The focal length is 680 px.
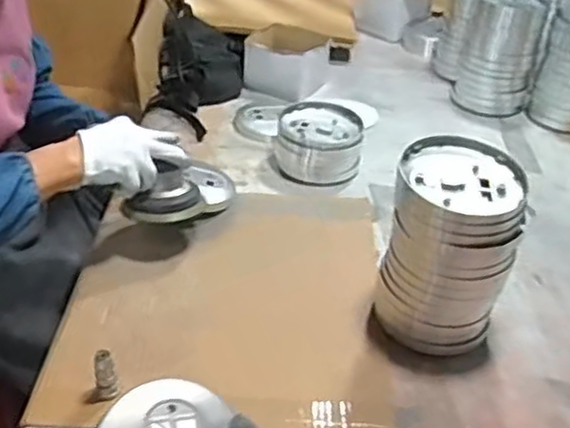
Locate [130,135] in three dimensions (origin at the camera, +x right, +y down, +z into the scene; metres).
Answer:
(-0.188, -0.095, 0.822)

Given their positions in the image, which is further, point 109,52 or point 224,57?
point 109,52

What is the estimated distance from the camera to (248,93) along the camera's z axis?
1273 millimetres

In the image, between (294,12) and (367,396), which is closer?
(367,396)

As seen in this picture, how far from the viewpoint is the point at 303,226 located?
0.948 meters

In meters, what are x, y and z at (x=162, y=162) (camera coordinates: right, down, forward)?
(-0.153, -0.064, 0.845)

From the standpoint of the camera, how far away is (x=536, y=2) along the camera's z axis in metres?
1.241

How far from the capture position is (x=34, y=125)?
1011 millimetres

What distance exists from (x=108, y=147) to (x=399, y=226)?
0.351 meters

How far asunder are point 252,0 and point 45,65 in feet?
2.482

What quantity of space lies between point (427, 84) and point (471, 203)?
2.352 ft

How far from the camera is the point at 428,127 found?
45.92 inches

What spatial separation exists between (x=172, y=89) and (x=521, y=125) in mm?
631

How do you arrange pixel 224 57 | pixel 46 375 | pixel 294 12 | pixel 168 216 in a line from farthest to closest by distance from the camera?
pixel 294 12 → pixel 224 57 → pixel 168 216 → pixel 46 375

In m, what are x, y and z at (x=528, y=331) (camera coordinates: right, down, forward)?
(0.285, 0.139, 0.803)

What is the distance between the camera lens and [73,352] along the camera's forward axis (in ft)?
2.454

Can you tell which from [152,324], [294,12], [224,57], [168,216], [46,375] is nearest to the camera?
[46,375]

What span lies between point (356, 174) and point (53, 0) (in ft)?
3.259

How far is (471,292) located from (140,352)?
0.370m

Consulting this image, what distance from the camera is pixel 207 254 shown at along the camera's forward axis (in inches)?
35.48

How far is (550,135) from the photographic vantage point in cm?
118.4

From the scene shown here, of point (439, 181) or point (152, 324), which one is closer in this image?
point (439, 181)

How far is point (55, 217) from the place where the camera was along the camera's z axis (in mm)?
1016
